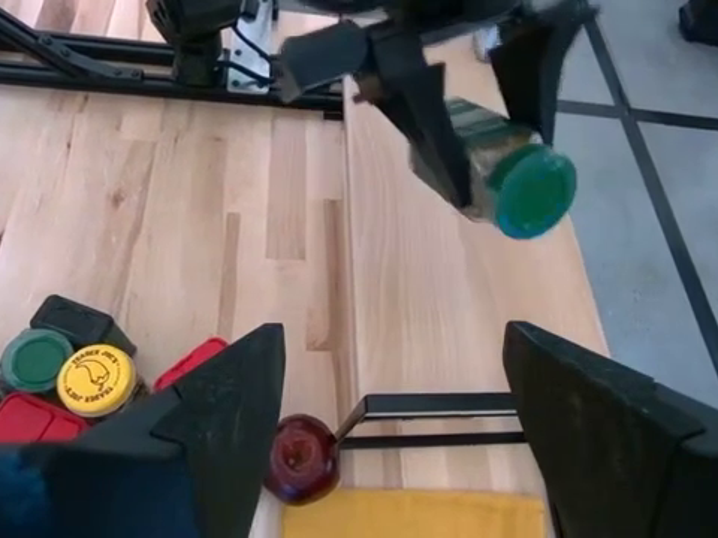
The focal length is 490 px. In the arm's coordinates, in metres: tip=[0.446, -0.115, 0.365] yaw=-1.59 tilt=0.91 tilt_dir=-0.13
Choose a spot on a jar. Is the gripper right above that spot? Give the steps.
Jar: pixel (503, 165)
Spot straight below the gripper: (305, 496)
Offset right in the picture ≈ 0.070 m
Offset up in the picture ≈ 0.118 m
Picture right, in the arm's axes = (cos(yaw), sin(yaw)) = (cos(-1.59), sin(-1.59)) = (-0.019, -1.000)
Picture up, in the arm's axes = (-sin(yaw), cos(yaw)) = (1.000, -0.019)
Move = offset right × picture right + offset up × picture up = 0.070 × (-0.019, -1.000) + 0.118 × (1.000, -0.019) = (0.117, -0.072) m
New position = tip + move = (0.446, -0.115) + (0.117, -0.072) = (0.563, -0.187) m
Distance to move = √(0.117² + (-0.072)²) = 0.137 m
Lined up (within 0.02 m)? 0.137 ≥ 0.02, so no
